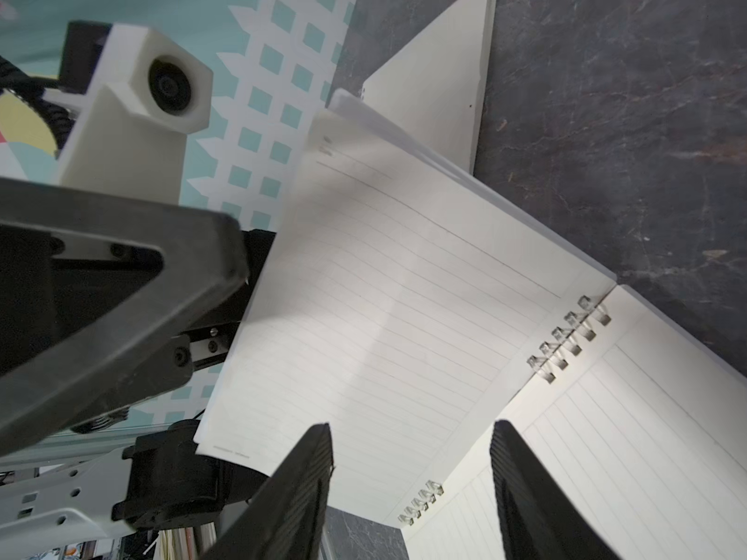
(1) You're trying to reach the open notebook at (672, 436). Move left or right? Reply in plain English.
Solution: The side of the gripper that the open notebook at (672, 436) is on is the right.
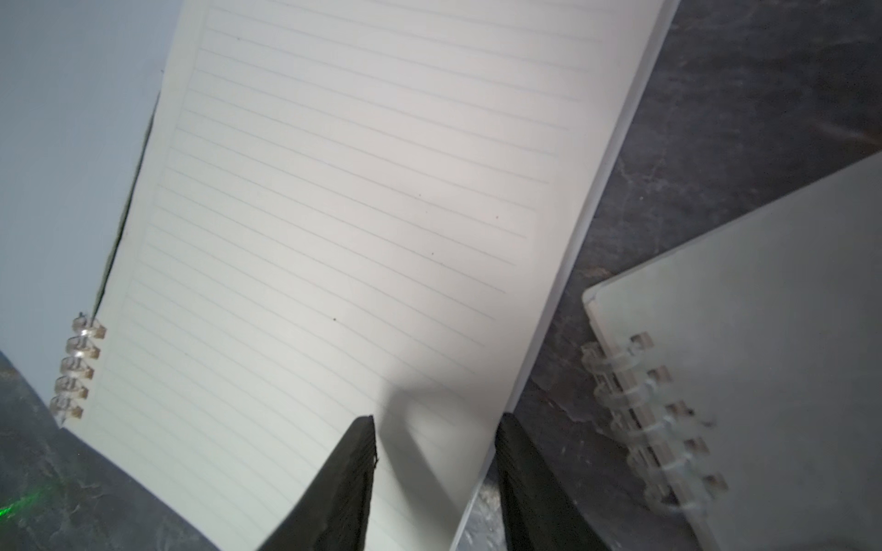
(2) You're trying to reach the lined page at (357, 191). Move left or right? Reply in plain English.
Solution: The side of the gripper that the lined page at (357, 191) is on is the left.
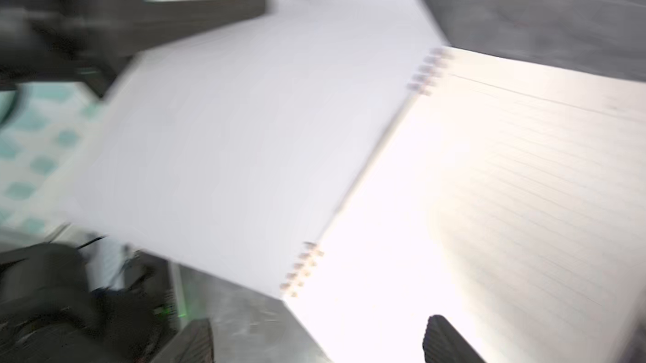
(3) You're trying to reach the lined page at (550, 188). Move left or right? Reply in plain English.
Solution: The side of the gripper that the lined page at (550, 188) is on is the right.
